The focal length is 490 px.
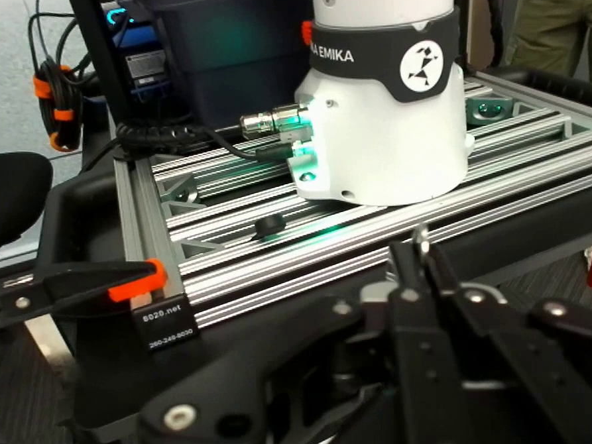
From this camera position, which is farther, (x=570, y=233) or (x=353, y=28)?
(x=570, y=233)

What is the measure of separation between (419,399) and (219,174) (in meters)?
0.474

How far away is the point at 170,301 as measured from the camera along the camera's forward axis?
0.342 meters

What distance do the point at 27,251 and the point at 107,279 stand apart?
2.023m

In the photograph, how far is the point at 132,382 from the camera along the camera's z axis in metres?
0.336

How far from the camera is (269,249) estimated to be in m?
0.376

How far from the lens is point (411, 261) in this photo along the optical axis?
14.9cm

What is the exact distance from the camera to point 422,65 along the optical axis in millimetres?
354

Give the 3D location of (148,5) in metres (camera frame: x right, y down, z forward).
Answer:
(-0.140, -0.208, 0.475)

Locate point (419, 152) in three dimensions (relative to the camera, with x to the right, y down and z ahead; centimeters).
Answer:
(10.0, -5.6, 38.7)

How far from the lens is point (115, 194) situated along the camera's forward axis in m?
0.539

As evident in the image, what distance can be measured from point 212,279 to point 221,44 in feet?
0.886

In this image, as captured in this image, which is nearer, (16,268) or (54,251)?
(54,251)

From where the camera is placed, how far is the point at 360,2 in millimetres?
343

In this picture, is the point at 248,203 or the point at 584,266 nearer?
the point at 248,203

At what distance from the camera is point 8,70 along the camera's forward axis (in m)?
1.802

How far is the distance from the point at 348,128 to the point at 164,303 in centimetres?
19.2

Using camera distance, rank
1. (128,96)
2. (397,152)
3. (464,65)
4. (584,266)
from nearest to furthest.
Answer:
(397,152) < (128,96) < (464,65) < (584,266)

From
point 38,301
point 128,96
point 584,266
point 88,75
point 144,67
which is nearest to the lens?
point 38,301

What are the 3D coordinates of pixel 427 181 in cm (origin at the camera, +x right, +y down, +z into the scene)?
(10.9, -3.3, 39.8)

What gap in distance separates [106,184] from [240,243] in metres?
0.223

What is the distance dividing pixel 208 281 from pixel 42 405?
1363 mm

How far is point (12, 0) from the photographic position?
1.705 m
